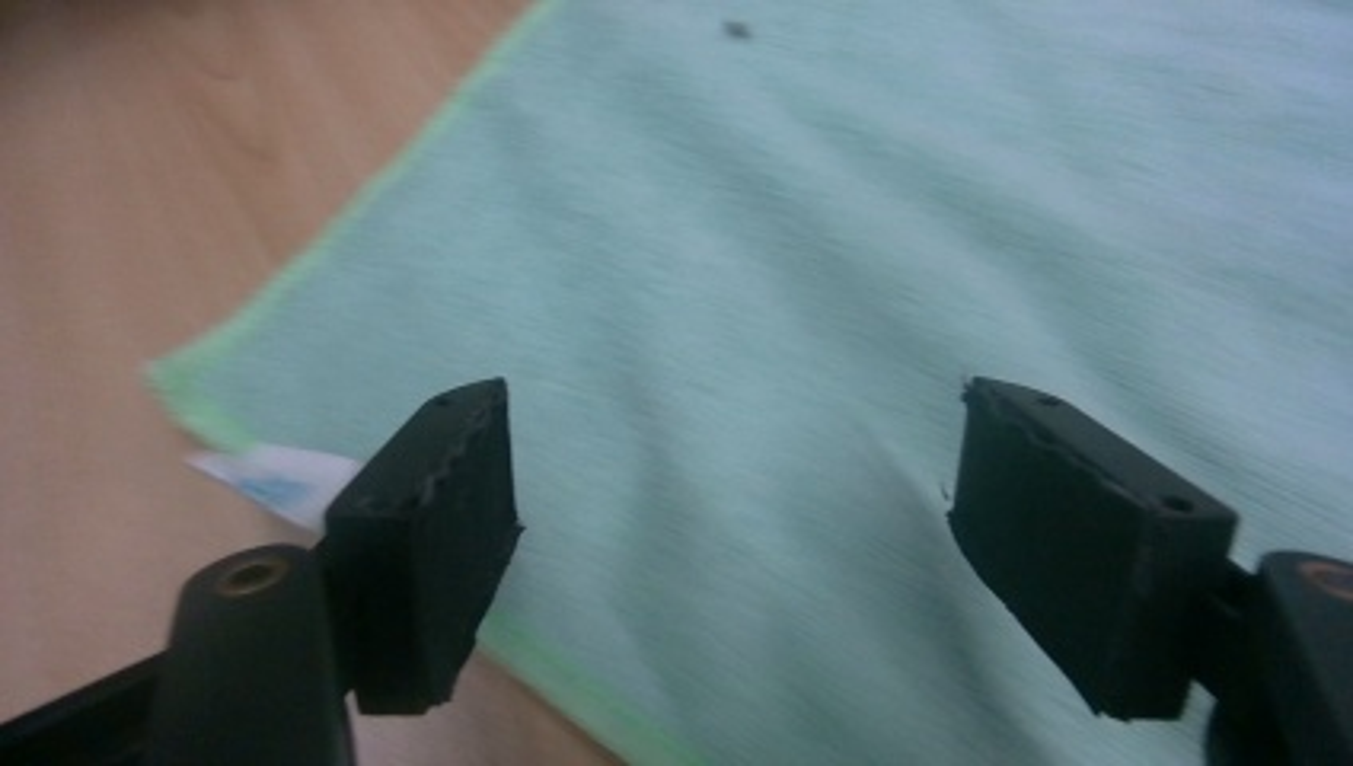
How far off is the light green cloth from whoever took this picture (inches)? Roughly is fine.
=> Approximately 6 in
